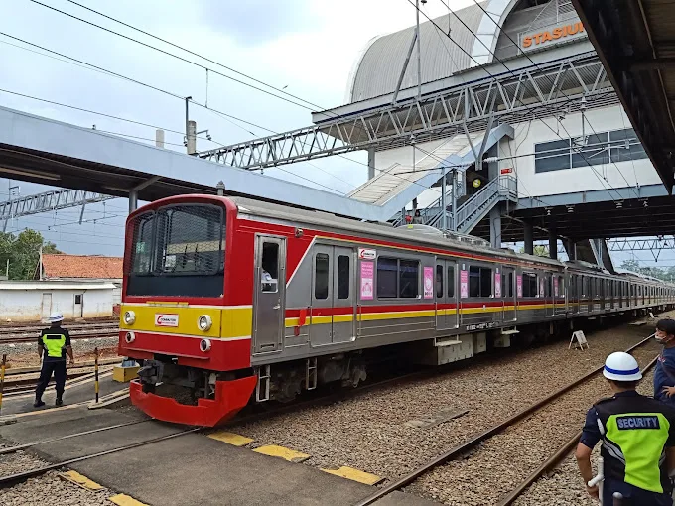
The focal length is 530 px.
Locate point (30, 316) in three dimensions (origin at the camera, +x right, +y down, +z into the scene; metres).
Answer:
(-15.02, 3.13, 26.12)

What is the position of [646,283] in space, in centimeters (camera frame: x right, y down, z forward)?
(2325, 228, 4019)

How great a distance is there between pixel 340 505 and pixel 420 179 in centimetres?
1899

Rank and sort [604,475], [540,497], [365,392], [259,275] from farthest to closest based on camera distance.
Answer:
[365,392] > [259,275] > [540,497] > [604,475]

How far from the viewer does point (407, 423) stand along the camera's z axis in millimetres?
7496

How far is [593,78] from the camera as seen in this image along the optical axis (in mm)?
26078

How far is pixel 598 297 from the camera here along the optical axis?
24812 millimetres

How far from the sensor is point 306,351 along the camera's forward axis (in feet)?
25.5

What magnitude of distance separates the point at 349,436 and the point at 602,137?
2413 cm

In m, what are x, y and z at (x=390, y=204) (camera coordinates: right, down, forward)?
(2.03, -1.84, 20.47)

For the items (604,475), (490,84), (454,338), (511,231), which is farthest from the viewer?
(511,231)

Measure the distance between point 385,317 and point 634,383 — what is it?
6514mm

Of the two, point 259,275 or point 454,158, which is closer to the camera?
point 259,275

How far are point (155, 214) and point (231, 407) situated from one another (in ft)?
10.1

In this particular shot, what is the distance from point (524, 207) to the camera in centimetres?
2678

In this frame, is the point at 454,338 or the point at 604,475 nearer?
the point at 604,475

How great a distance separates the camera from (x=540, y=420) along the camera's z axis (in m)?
7.95

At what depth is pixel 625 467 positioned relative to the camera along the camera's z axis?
2900 mm

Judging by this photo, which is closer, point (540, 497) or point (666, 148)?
point (540, 497)

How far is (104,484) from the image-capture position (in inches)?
198

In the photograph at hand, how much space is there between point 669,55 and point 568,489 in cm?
664

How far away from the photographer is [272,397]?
24.8ft

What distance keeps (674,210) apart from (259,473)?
28604 millimetres
